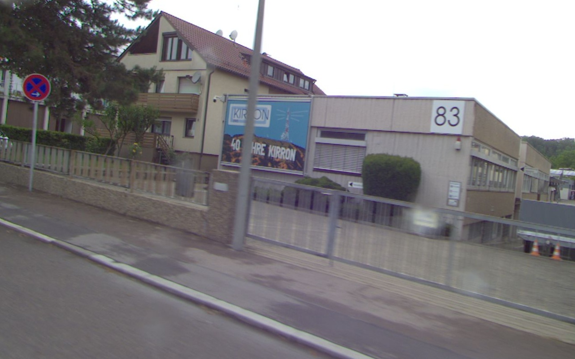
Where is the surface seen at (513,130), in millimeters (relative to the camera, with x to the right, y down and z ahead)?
(12093, -2542, 22668)

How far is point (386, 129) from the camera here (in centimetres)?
1752

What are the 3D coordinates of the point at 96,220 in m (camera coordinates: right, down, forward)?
(-3.35, 0.68, 8.14)

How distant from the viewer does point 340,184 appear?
1877 cm

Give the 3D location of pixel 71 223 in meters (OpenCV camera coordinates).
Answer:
(-3.58, 0.70, 7.73)

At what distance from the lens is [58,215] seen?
8308 millimetres

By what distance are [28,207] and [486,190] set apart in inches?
670

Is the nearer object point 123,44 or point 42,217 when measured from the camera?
point 42,217

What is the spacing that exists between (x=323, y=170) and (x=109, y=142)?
56.4 ft

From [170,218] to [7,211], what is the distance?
2.85m

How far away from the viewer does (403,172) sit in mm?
15467

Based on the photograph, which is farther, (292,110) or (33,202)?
(292,110)

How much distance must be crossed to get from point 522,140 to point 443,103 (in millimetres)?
12414

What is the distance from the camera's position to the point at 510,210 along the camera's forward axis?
2432 cm

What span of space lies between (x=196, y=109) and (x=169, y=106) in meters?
2.21

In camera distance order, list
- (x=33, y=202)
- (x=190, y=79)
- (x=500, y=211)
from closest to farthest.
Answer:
(x=33, y=202), (x=500, y=211), (x=190, y=79)

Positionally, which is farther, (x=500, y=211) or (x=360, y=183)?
(x=500, y=211)

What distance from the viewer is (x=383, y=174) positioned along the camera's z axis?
1571 centimetres

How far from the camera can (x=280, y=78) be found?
117 feet

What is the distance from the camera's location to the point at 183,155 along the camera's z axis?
25.6 meters

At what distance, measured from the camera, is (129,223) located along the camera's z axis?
26.5 ft

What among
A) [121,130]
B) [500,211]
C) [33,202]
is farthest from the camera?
[121,130]

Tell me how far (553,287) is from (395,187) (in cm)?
807
